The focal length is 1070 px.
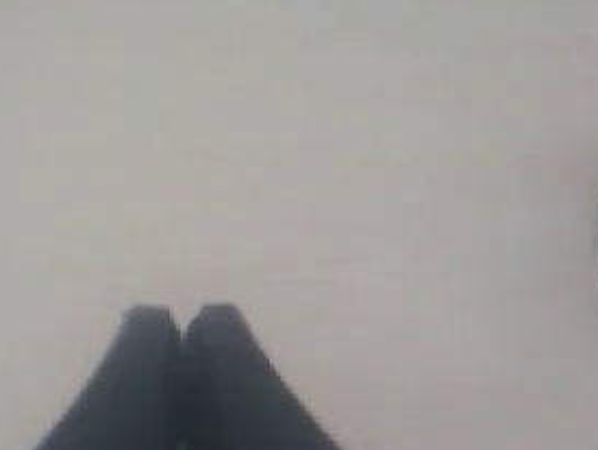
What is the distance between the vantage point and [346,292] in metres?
0.395

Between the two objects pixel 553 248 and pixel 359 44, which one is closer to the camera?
pixel 553 248

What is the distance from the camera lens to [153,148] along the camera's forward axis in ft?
1.492

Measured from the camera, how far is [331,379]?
0.362 metres

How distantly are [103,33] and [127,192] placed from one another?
0.134 metres

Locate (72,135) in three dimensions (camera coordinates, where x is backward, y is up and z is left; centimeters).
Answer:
(-46.0, 3.9, 9.9)

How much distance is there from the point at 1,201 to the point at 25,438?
11.8 centimetres

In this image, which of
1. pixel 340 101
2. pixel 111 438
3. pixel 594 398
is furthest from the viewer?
pixel 340 101

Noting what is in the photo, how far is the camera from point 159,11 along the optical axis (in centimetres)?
55.3

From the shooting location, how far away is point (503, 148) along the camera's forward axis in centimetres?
47.0

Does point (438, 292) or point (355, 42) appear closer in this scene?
point (438, 292)

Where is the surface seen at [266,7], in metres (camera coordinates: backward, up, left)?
(-0.563, 0.116, 0.017)

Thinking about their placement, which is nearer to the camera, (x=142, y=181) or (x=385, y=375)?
(x=385, y=375)

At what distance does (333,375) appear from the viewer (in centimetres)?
36.4

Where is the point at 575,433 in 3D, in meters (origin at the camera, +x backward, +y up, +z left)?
(-0.351, -0.063, -0.084)

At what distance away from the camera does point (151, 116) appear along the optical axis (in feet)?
1.560

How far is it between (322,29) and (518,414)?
0.834ft

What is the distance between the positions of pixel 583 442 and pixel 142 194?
0.187 metres

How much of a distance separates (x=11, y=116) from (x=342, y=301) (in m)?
0.180

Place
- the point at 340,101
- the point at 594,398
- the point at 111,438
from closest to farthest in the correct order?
the point at 111,438 → the point at 594,398 → the point at 340,101

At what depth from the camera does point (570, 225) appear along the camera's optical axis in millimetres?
433

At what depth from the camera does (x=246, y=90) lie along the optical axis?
0.496 metres

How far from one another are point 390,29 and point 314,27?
39mm
